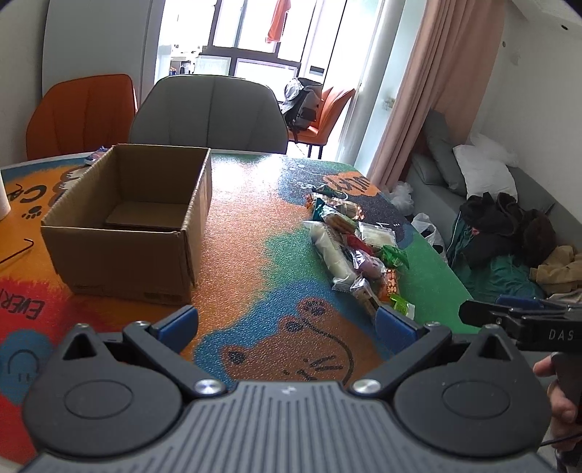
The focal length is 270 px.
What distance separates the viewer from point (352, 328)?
30.5 centimetres

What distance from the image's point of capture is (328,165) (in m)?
0.683

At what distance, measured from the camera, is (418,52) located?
1.384 meters

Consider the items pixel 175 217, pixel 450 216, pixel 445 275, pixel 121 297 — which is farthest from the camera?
pixel 450 216

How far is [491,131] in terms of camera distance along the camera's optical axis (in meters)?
1.767

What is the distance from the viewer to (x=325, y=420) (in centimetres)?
4.9

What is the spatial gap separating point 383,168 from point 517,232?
1100 millimetres

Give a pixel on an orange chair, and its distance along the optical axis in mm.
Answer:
(80, 116), 634 mm

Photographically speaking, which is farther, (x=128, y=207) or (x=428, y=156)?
(x=428, y=156)

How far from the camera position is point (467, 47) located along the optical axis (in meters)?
1.389

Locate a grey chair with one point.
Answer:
(211,113)

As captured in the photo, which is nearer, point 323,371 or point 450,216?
point 323,371

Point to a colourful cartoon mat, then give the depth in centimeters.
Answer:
[255,226], 41.5 centimeters

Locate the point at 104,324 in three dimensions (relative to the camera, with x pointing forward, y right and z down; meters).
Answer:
(0.224, -0.195, 0.082)

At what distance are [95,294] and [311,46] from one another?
131.19 inches

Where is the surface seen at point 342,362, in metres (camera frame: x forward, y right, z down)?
(0.266, 0.054, 0.125)

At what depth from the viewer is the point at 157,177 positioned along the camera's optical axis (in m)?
0.354

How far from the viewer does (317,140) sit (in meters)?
1.933

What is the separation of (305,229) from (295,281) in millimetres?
118

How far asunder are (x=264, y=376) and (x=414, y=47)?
6.917 ft
